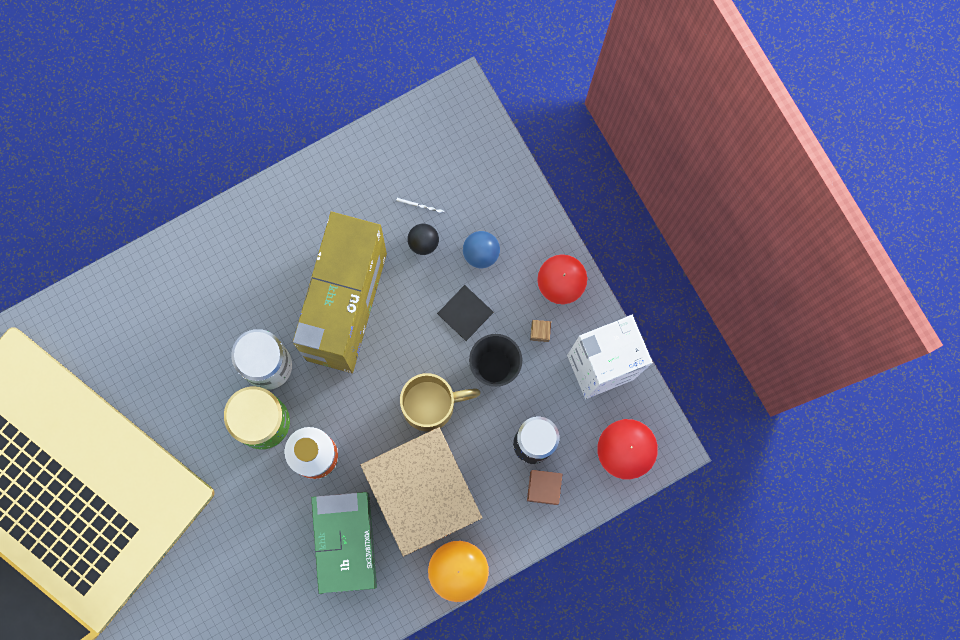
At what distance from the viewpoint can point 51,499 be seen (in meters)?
2.046

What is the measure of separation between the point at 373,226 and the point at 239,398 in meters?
0.282

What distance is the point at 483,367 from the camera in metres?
2.092

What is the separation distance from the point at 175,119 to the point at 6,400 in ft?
3.013

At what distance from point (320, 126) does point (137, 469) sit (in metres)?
0.983

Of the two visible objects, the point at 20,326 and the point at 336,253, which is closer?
the point at 336,253

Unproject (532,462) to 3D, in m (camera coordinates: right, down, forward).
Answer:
(0.069, 0.188, 2.042)

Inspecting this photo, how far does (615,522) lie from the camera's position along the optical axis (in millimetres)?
2758

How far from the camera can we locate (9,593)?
1971 mm

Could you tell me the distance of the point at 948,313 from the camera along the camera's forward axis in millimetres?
2825

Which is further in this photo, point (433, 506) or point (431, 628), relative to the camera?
point (431, 628)

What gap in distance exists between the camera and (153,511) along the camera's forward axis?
2.047 metres

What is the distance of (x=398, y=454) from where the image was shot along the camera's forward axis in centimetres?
199.3

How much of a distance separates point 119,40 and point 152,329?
96.2cm

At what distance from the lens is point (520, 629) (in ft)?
8.947

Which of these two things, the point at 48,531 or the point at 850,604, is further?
the point at 850,604

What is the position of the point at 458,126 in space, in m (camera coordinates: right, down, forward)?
(-0.030, -0.267, 2.144)
